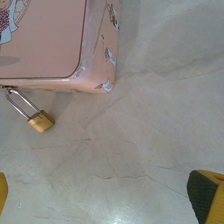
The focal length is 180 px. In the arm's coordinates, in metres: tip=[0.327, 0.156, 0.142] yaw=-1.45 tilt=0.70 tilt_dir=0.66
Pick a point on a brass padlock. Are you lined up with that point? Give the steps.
Brass padlock: at (40, 120)
Where the gripper would land if it went straight down: (141, 155)
Gap right in the picture: about -0.131 m
Gap up in the picture: about 0.045 m
Picture right, in the arm's axes = (cos(yaw), sin(yaw)) = (cos(-1.45), sin(-1.45)) = (0.121, -0.993)
Picture up, in the arm's axes = (-sin(yaw), cos(yaw)) = (0.993, 0.121)
Move = gap right * picture right + gap up * picture up = -0.131 * (0.121, -0.993) + 0.045 * (0.993, 0.121) = (0.029, 0.136) m
New position = tip + move = (0.327, 0.156) + (0.029, 0.136) = (0.356, 0.292) m
Length of the move = sqrt(0.029^2 + 0.136^2) = 0.139 m
Lined up (within 0.02 m)? 0.139 >= 0.02, so no
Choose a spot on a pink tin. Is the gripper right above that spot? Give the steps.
Pink tin: at (26, 38)
Where the gripper would land if it went straight down: (141, 155)
Gap right in the picture: about -0.093 m
Gap up in the picture: about 0.121 m
Picture right, in the arm's axes = (cos(yaw), sin(yaw)) = (cos(-1.45), sin(-1.45)) = (0.121, -0.993)
Picture up, in the arm's axes = (-sin(yaw), cos(yaw)) = (0.993, 0.121)
Move = gap right * picture right + gap up * picture up = -0.093 * (0.121, -0.993) + 0.121 * (0.993, 0.121) = (0.109, 0.107) m
New position = tip + move = (0.327, 0.156) + (0.109, 0.107) = (0.436, 0.263) m
Length of the move = sqrt(0.109^2 + 0.107^2) = 0.153 m
Lined up (within 0.02 m)? 0.153 >= 0.02, so no
